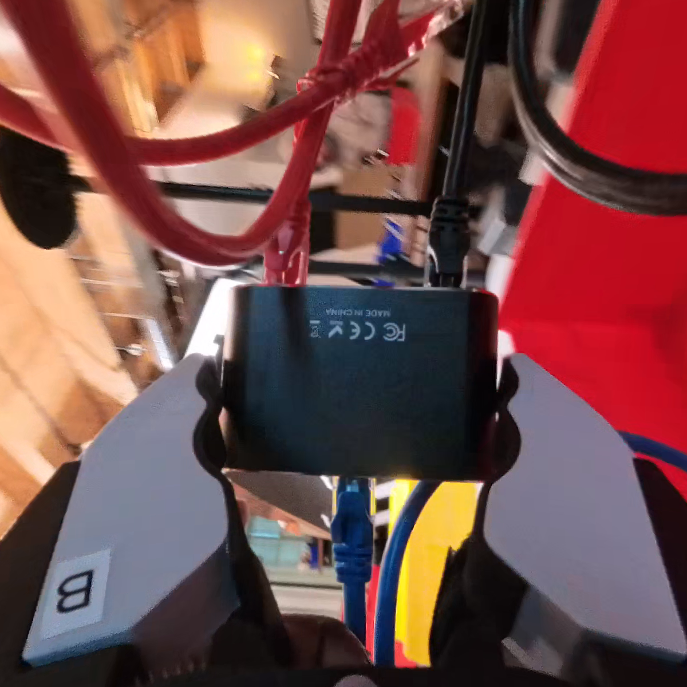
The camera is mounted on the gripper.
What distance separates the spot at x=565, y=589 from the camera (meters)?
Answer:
I'd estimate 0.060 m.
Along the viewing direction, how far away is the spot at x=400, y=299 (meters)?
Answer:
Its depth is about 0.116 m.
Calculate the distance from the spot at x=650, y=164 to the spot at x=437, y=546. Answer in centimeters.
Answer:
Around 49.0 cm, point to point.
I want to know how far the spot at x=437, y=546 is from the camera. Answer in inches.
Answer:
That's 22.5 in.
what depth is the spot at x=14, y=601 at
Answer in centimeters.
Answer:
6.2 cm or so.
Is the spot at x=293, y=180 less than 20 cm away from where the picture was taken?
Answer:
Yes.
